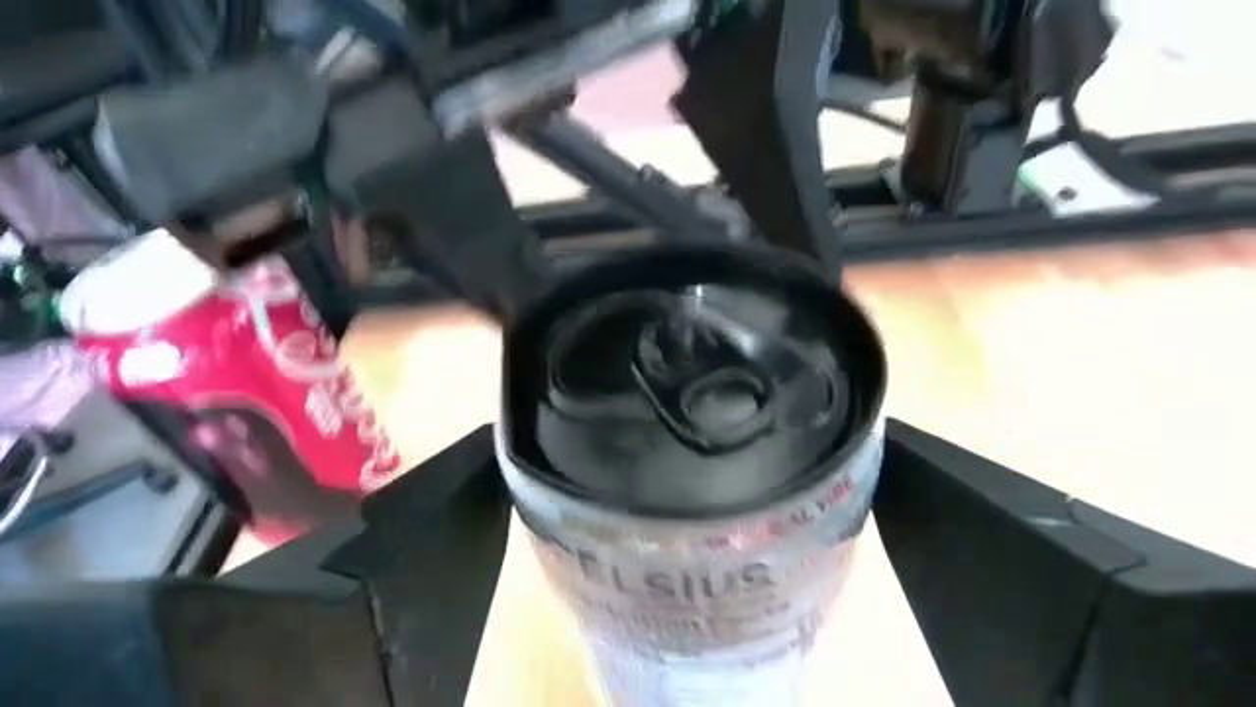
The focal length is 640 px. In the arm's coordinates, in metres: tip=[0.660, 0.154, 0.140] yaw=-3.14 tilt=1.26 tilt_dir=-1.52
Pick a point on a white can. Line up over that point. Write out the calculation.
White can: pixel (685, 489)
Going straight down, the gripper lands at: (688, 462)
Offset right in the image ~ 0.000 m
Offset up in the image ~ -0.019 m
Image right, in the arm's axes = (cos(yaw), sin(yaw)) = (cos(-3.14), sin(-3.14)) = (-1.000, -0.002)
Image up, in the arm's axes = (-sin(yaw), cos(yaw)) = (0.002, -1.000)
Move = offset right * image right + offset up * image up = 0.000 * (-1.000, -0.002) + (-0.019) * (0.002, -1.000) = (0.000, 0.019) m
New position = tip + move = (0.660, 0.154) + (0.000, 0.019) = (0.660, 0.173) m
Distance to move = sqrt(0.000**2 + 0.019**2) = 0.019 m
Lined up already (within 0.02 m)? 0.019 < 0.02, so yes
